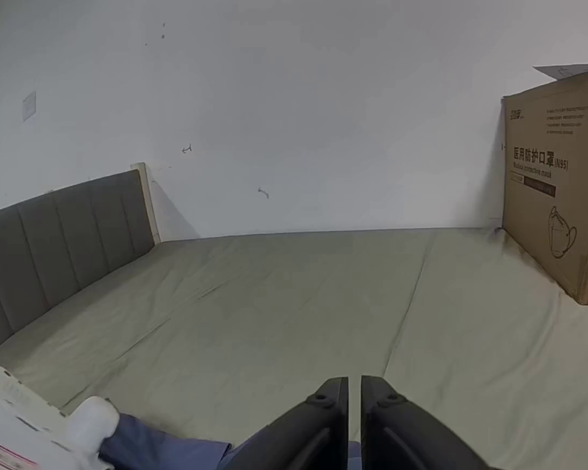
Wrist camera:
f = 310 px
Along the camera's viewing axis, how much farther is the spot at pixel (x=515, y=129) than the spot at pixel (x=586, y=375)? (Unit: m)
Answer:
0.513 metres
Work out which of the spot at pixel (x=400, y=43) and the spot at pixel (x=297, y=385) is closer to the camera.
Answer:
the spot at pixel (x=297, y=385)
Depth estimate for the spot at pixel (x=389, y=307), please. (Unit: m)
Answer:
0.579 metres
